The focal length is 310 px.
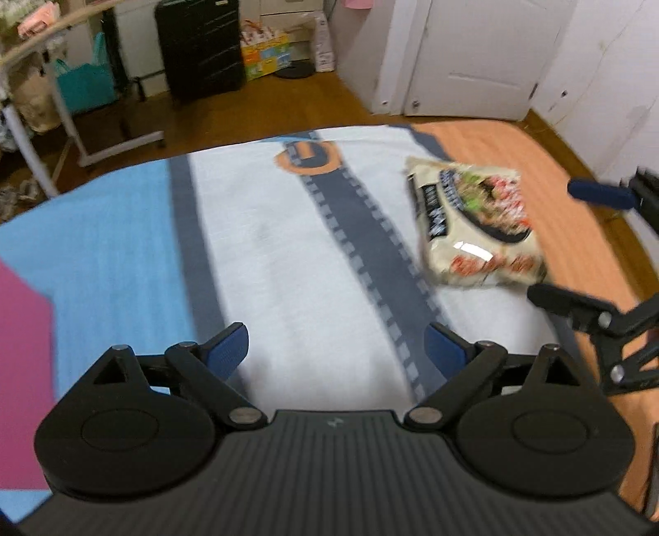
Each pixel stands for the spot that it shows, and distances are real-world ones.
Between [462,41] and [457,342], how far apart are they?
1.326 metres

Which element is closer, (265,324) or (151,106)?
(265,324)

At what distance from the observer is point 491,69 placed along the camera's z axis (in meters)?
1.087

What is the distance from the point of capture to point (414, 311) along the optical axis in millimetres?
267

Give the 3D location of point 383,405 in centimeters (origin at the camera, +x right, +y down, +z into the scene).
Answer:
(3.9, 12.0, 22.1)

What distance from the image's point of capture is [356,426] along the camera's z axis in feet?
0.177

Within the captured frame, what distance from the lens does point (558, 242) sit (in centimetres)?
32.3

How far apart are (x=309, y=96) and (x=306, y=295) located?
49.55 inches

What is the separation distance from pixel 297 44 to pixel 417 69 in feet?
2.368

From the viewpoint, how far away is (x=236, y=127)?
1104 mm

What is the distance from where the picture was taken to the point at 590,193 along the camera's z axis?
0.156 meters

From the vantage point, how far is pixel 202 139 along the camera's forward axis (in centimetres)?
105.1

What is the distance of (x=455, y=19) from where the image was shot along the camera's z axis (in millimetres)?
859

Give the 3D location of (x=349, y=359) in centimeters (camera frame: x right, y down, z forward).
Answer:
(1.3, 8.6, 24.1)

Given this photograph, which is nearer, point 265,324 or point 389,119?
point 265,324

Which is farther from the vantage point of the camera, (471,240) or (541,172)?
(541,172)

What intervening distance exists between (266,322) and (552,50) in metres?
1.786

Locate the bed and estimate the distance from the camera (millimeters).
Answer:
(288,256), 292 millimeters
